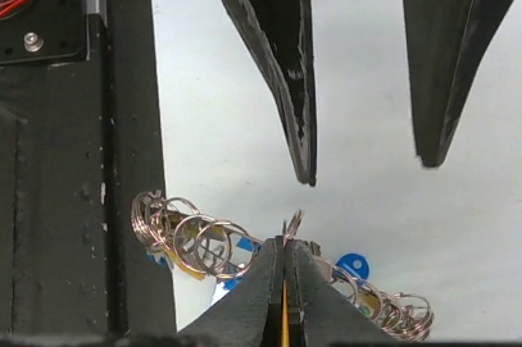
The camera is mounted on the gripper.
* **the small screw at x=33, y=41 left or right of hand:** left
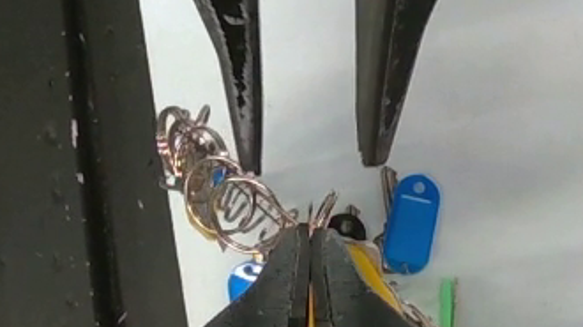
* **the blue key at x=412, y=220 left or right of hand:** right
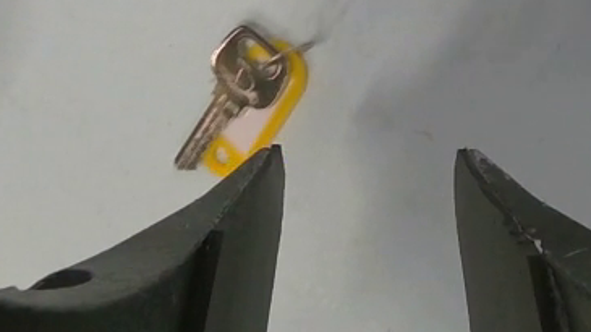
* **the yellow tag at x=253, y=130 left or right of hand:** left
